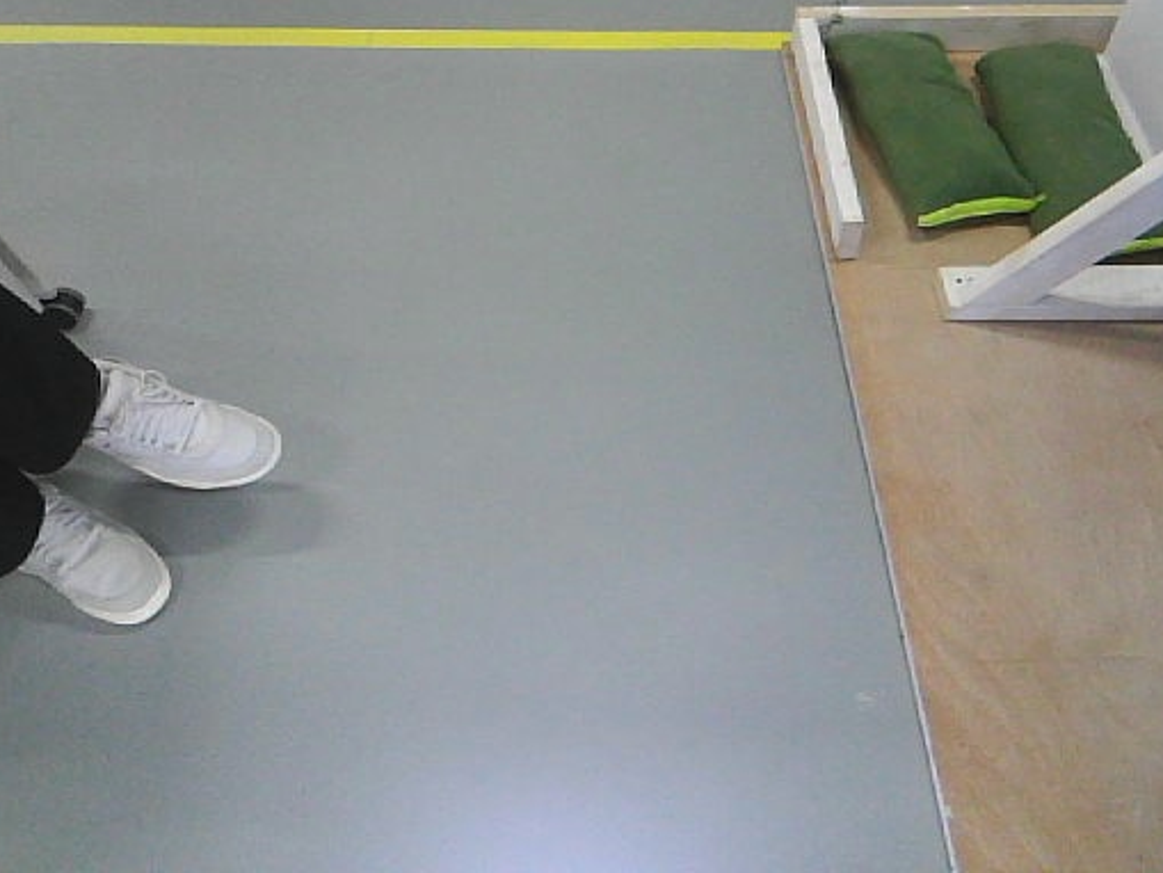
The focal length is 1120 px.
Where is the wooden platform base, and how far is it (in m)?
(1065, 490), 1.468 m
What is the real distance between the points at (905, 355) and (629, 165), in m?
0.583
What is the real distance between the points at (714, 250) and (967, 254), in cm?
38.7
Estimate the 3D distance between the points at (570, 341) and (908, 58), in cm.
78.6
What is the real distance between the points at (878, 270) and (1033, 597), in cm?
54.2
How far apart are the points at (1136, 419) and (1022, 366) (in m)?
0.162
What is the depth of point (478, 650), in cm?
134.4
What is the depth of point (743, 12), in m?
2.162
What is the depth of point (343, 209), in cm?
180.9
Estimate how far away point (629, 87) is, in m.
2.028
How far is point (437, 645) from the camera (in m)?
1.347
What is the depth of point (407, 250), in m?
1.753
